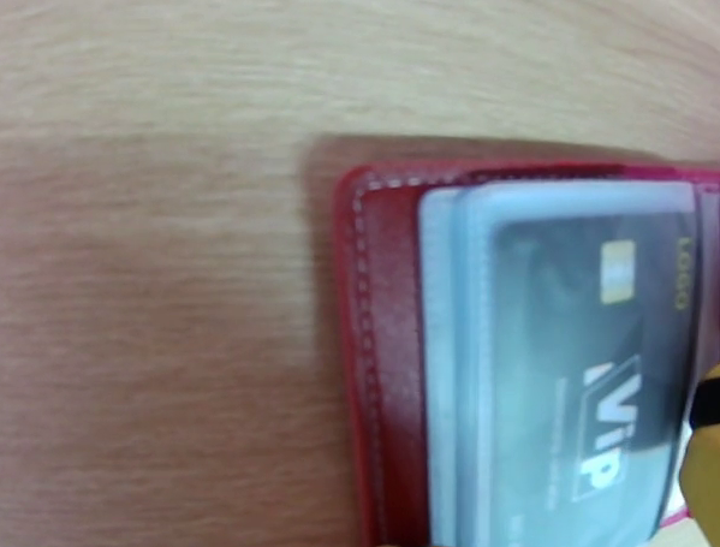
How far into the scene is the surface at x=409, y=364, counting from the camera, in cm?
7.8

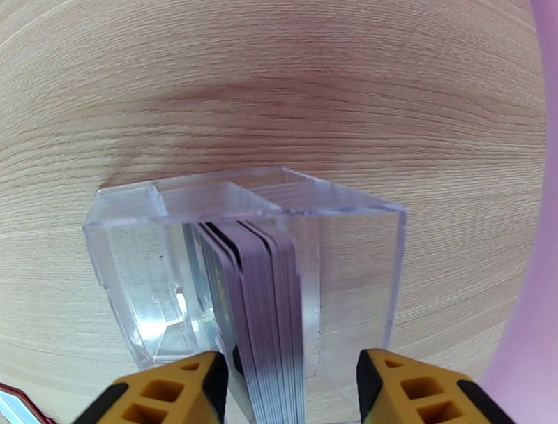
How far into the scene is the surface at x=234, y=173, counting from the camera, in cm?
12.8

